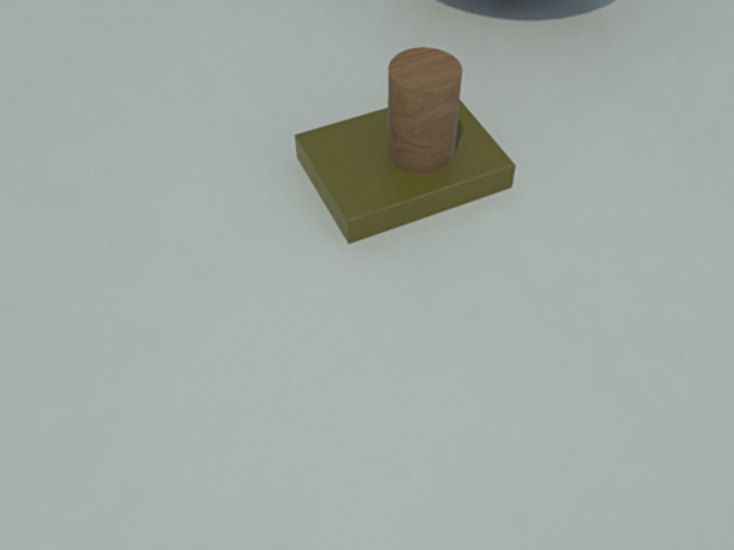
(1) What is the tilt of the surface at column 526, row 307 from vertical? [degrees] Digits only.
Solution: 90
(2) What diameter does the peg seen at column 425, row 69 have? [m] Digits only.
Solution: 0.022
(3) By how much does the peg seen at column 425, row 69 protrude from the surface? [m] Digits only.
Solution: 0.033
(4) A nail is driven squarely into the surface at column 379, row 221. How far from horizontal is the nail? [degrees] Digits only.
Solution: 0
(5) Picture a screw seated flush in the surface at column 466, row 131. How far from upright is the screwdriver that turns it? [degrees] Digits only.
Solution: 0
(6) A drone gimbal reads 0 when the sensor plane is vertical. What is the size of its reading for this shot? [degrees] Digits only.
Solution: 51
